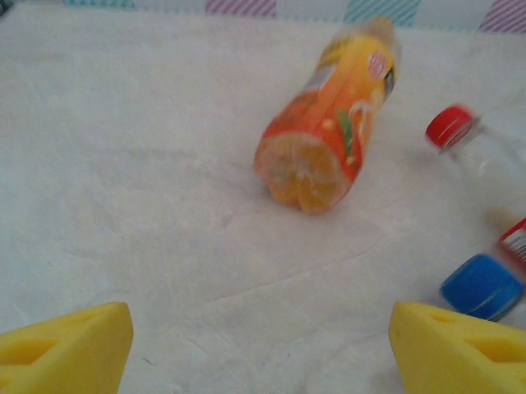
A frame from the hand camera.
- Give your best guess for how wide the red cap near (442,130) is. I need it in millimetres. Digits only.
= 22
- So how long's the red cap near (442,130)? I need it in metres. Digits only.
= 0.031
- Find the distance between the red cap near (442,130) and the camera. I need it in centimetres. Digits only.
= 21.4
